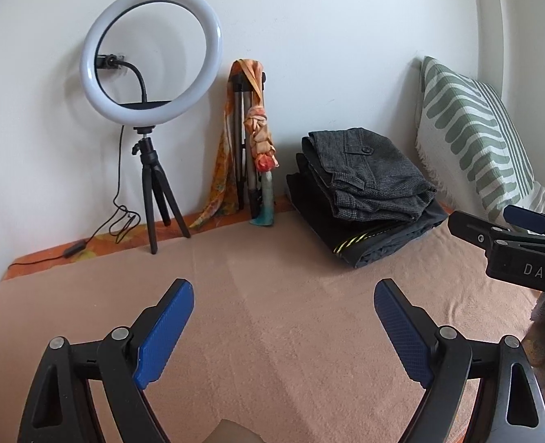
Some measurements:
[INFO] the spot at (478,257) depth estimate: 38.4 centimeters
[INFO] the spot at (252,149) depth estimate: 45.0 centimeters
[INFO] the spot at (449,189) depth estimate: 57.6 centimeters
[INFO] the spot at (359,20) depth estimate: 45.6 centimeters
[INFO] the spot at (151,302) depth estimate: 33.9 centimeters
